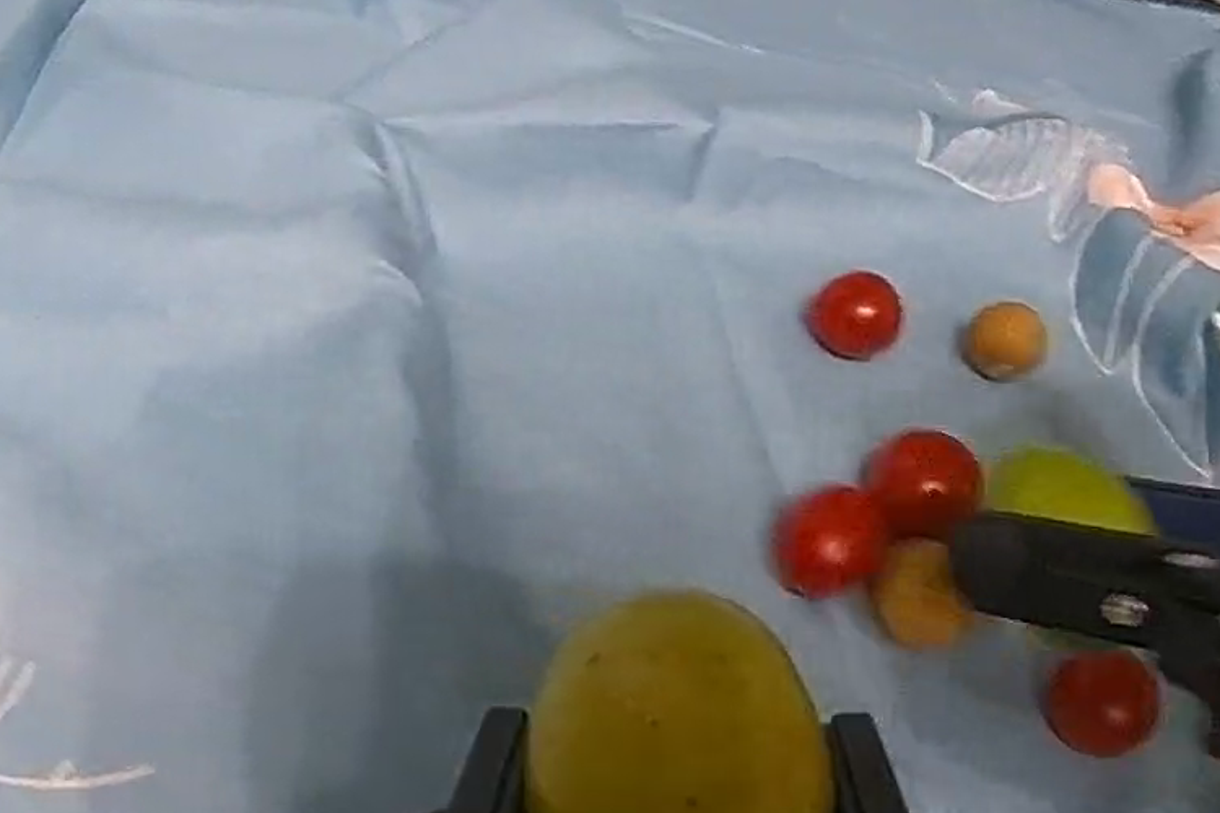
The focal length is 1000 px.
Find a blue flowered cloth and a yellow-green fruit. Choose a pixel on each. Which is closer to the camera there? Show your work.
Blue flowered cloth: pixel (122, 363), depth ≈ 21.9 cm
Yellow-green fruit: pixel (674, 737), depth ≈ 9.6 cm
Depths: 9.6 < 21.9
Answer: yellow-green fruit
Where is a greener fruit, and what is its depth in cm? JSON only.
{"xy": [1035, 480], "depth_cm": 18.7}
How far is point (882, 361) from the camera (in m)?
0.30
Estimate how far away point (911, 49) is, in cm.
45.5
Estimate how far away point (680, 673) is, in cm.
10.1
